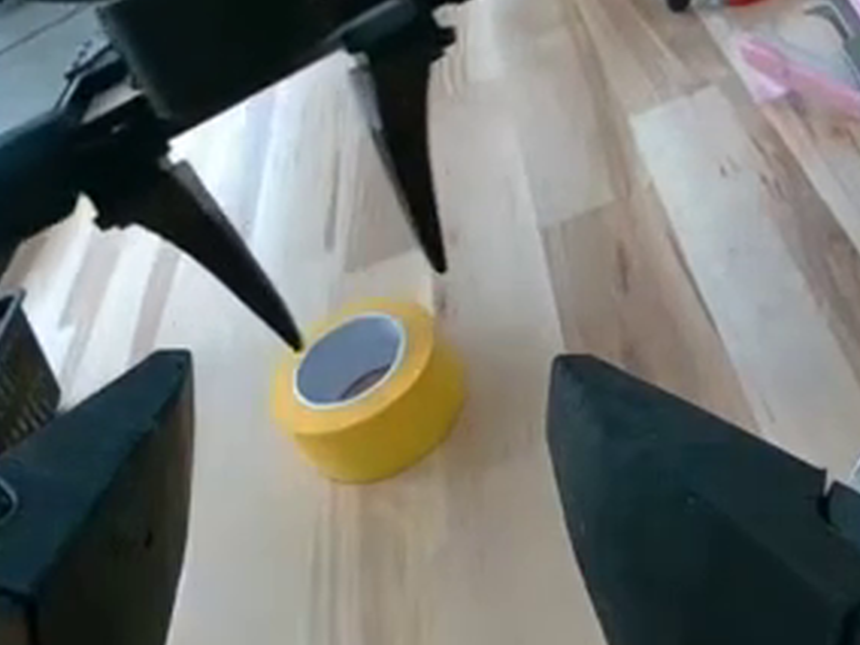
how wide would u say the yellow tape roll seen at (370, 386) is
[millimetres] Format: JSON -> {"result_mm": 54}
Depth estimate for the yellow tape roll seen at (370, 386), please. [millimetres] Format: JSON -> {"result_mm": 318}
